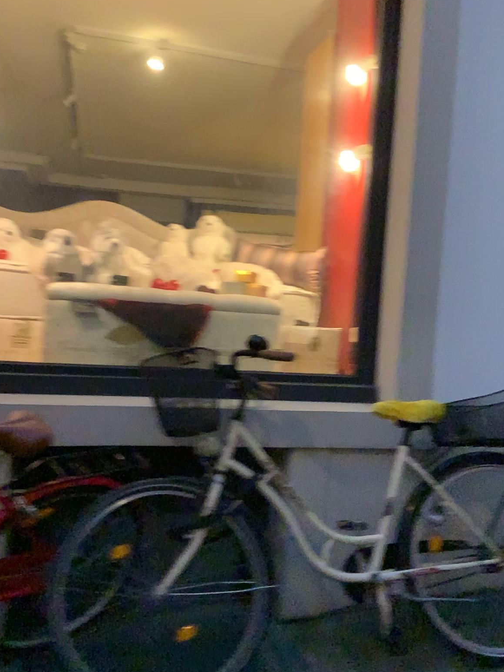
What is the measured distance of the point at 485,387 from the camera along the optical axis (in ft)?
9.60

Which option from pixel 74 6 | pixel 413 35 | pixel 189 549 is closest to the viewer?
pixel 189 549

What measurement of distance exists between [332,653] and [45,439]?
1.26 m

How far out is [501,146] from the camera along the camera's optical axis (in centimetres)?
292

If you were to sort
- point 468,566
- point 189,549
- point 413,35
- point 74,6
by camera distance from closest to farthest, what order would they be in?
point 468,566
point 189,549
point 413,35
point 74,6

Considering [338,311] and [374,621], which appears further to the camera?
[338,311]

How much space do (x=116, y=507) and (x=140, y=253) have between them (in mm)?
980

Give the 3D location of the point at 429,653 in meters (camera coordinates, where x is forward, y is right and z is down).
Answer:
(2.45, 0.63, 1.12)

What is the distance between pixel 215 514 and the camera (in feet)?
8.98

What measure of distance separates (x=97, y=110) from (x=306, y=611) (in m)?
2.11

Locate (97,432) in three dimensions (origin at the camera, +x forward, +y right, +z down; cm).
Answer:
(242, -54, 34)

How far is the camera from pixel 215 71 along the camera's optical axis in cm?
279

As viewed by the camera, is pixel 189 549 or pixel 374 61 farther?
pixel 374 61

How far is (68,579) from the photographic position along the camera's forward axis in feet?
8.56

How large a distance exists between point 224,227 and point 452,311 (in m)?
1.01

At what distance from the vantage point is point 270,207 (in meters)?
2.88

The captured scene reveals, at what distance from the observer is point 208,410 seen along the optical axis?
237 centimetres

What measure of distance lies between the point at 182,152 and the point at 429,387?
54.8 inches

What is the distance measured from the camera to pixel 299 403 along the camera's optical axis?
2674 millimetres

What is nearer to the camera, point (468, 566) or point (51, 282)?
point (468, 566)

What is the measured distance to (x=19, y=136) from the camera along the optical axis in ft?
8.47

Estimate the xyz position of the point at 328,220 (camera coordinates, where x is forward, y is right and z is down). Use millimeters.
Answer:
(2993, 333, -499)

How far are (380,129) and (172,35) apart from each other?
0.93 m
